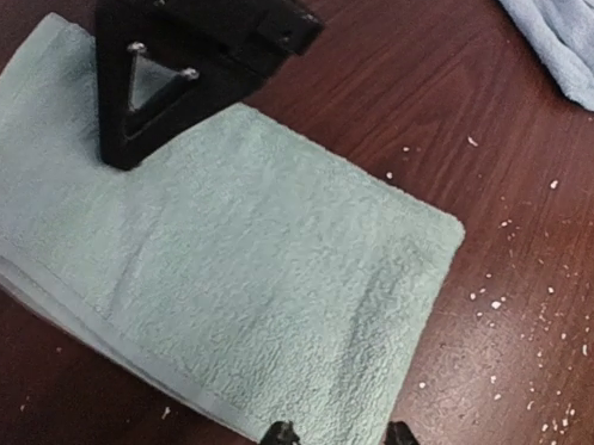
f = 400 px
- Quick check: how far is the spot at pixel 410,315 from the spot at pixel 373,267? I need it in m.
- 0.029 m
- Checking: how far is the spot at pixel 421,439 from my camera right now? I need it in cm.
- 16.2 cm
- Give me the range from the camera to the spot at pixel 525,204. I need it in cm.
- 22.0 cm
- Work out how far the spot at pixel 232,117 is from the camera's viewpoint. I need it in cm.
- 19.5 cm
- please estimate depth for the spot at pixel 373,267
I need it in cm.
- 18.7 cm
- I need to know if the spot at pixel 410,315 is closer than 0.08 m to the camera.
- no
